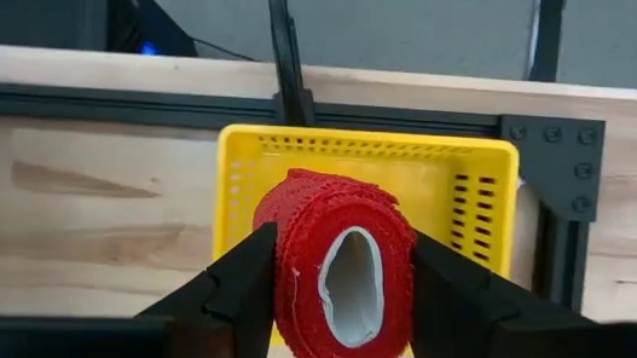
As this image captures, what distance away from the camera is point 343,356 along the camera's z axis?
0.09 meters

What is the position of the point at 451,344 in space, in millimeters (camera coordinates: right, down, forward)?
(24, 30, 73)

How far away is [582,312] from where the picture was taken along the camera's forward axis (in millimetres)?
264

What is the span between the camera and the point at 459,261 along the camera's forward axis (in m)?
0.08

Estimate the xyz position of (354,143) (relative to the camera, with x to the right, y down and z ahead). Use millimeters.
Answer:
(19, -19, 209)

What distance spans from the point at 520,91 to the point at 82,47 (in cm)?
58.6

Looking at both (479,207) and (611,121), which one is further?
(611,121)

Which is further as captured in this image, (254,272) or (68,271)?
(68,271)

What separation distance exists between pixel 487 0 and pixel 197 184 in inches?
42.92

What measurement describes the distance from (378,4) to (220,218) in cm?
100.8

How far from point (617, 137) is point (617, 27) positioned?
110.2cm

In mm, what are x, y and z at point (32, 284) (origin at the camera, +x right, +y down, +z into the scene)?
(-194, 72, 255)

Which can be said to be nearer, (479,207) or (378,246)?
(378,246)

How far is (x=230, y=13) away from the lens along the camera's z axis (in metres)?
1.02

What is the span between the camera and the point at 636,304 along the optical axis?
0.870 feet

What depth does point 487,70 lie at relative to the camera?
3.507ft

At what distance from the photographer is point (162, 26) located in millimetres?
755

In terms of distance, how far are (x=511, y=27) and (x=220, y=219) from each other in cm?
113.4

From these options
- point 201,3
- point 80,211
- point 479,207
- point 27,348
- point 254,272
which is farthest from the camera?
point 201,3

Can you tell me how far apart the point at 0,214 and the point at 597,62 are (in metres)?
1.33

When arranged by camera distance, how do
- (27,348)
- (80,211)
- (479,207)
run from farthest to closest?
(80,211)
(479,207)
(27,348)

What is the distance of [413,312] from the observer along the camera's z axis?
0.293 ft

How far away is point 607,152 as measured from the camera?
26.4 cm
